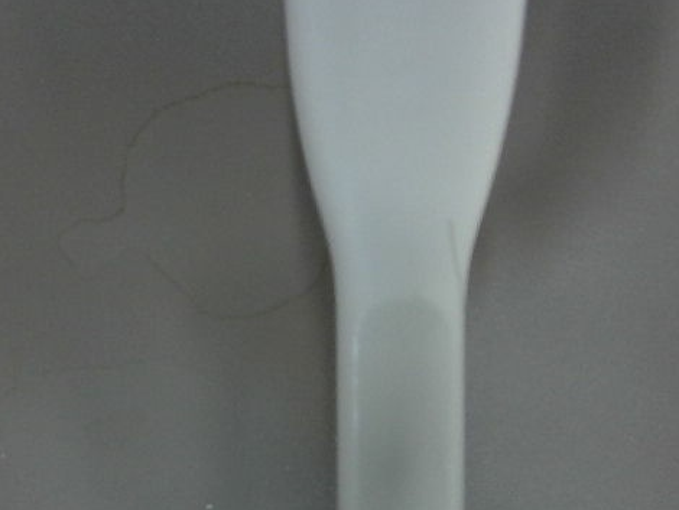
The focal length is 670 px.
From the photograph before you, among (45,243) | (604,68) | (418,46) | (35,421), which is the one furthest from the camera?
(35,421)

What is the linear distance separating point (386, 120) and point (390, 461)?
7.7 cm

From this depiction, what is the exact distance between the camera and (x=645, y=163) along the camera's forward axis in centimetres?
18.2

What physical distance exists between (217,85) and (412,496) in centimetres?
11.4

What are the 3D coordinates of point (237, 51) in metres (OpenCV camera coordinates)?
(-0.027, -0.053, 0.173)

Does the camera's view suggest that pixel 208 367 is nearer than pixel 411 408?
No

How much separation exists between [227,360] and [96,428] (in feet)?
0.17

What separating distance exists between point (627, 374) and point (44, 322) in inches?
7.12

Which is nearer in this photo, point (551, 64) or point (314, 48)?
point (314, 48)

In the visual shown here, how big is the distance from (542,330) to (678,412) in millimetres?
54

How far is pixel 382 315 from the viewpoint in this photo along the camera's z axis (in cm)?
15.3

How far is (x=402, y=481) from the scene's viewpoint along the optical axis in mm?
154

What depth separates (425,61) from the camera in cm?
14.4

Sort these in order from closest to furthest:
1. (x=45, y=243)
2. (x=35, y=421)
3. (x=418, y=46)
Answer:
(x=418, y=46)
(x=45, y=243)
(x=35, y=421)

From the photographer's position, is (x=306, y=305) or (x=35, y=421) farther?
(x=35, y=421)

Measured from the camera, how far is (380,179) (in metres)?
0.15

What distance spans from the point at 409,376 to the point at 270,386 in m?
0.07

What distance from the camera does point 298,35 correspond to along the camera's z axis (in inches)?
5.96

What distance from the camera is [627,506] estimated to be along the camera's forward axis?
0.23 meters

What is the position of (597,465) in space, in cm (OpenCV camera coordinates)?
(8.4, 6.9, 22.1)

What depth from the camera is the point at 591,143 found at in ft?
0.59

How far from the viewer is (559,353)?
0.20 metres

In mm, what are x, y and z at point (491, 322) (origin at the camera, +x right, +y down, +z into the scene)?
(46, 20, 202)
